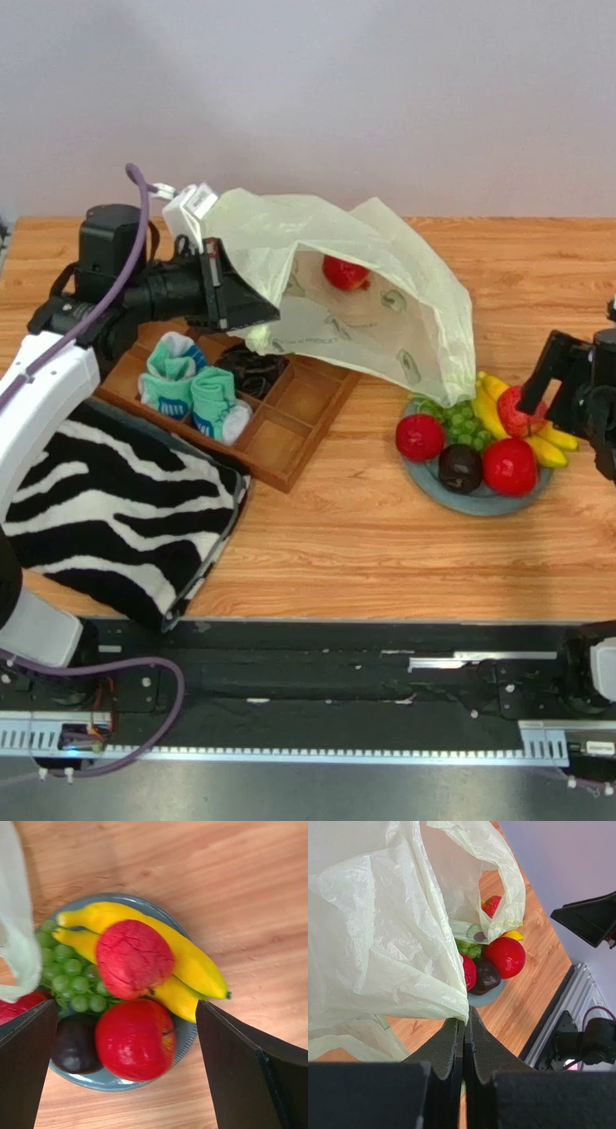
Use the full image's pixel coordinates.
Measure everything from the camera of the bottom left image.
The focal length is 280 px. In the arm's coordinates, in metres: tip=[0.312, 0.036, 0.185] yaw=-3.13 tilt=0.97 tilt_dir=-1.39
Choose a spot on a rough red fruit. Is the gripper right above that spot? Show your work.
Rough red fruit: pixel (133, 957)
Spot straight below the gripper: (156, 999)
Gap right in the picture ≈ -0.010 m
Gap up in the picture ≈ 0.034 m
Picture right, in the arm's axes = (cos(yaw), sin(yaw)) = (cos(-3.13), sin(-3.13)) = (-1.000, -0.012)
Picture up, in the arm's axes = (-sin(yaw), cos(yaw)) = (0.012, -1.000)
Move = gap right * picture right + gap up * picture up = -0.010 * (-1.000, -0.012) + 0.034 * (0.012, -1.000) = (0.010, -0.034) m
Target = tip + move = (0.312, 0.036) + (0.010, -0.034) = (0.322, 0.002) m
Distance to move = sqrt(0.010^2 + (-0.034)^2) = 0.035 m
Lined up (within 0.02 m)? 0.035 >= 0.02, so no
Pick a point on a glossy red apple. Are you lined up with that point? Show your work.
Glossy red apple: pixel (134, 1039)
Spot straight below the gripper: (156, 999)
Gap right in the picture ≈ -0.013 m
Gap up in the picture ≈ -0.032 m
Picture right, in the arm's axes = (cos(yaw), sin(yaw)) = (cos(-3.13), sin(-3.13)) = (-1.000, -0.012)
Picture up, in the arm's axes = (-sin(yaw), cos(yaw)) = (0.012, -1.000)
Move = gap right * picture right + gap up * picture up = -0.013 * (-1.000, -0.012) + (-0.032) * (0.012, -1.000) = (0.013, 0.032) m
Target = tip + move = (0.312, 0.036) + (0.013, 0.032) = (0.325, 0.068) m
Distance to move = sqrt(0.013^2 + 0.032^2) = 0.035 m
Lined up (within 0.02 m)? 0.035 >= 0.02, so no
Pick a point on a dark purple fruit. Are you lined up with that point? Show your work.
Dark purple fruit: pixel (76, 1043)
Spot straight below the gripper: (156, 999)
Gap right in the picture ≈ -0.076 m
Gap up in the picture ≈ -0.042 m
Picture right, in the arm's axes = (cos(yaw), sin(yaw)) = (cos(-3.13), sin(-3.13)) = (-1.000, -0.012)
Picture up, in the arm's axes = (-sin(yaw), cos(yaw)) = (0.012, -1.000)
Move = gap right * picture right + gap up * picture up = -0.076 * (-1.000, -0.012) + (-0.042) * (0.012, -1.000) = (0.075, 0.043) m
Target = tip + move = (0.312, 0.036) + (0.075, 0.043) = (0.387, 0.079) m
Distance to move = sqrt(0.075^2 + 0.043^2) = 0.086 m
Lined up (within 0.02 m)? 0.086 >= 0.02, so no
